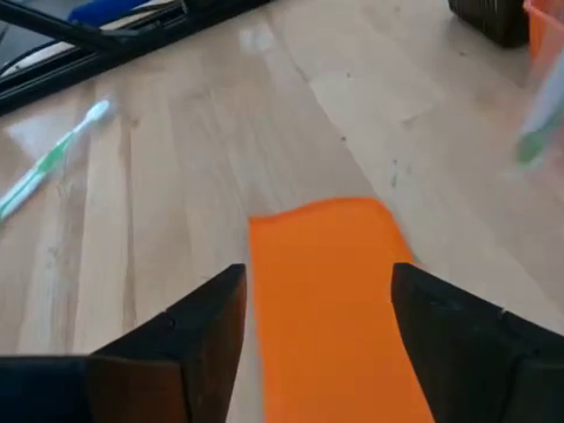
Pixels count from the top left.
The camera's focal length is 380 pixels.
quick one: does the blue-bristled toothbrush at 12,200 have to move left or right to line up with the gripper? Right
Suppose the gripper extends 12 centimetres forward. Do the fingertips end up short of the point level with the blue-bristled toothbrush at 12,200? Yes
